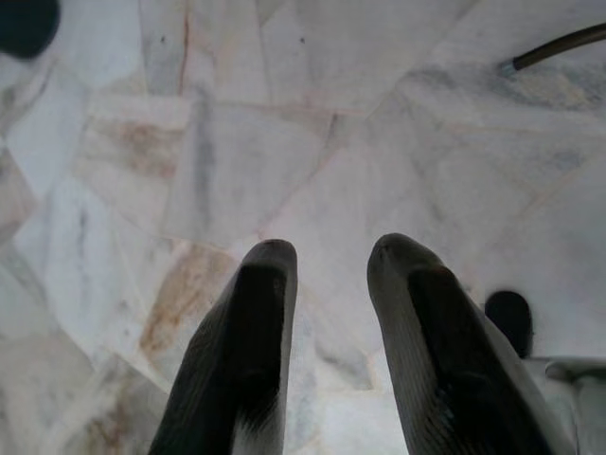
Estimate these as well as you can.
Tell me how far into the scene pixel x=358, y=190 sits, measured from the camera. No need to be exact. 0.73 meters, roughly.
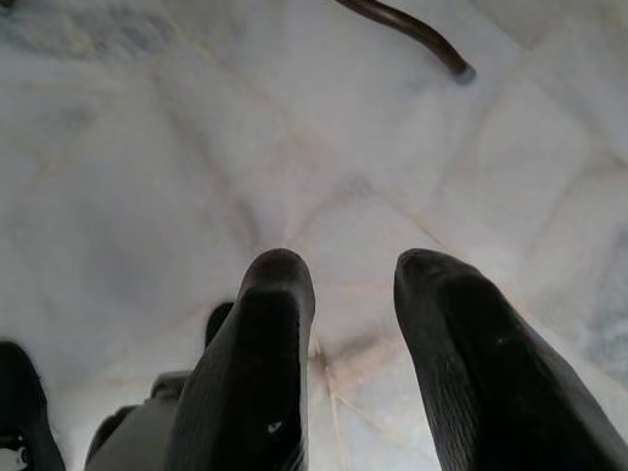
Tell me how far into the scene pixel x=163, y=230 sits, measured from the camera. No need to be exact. 0.64 meters, roughly.
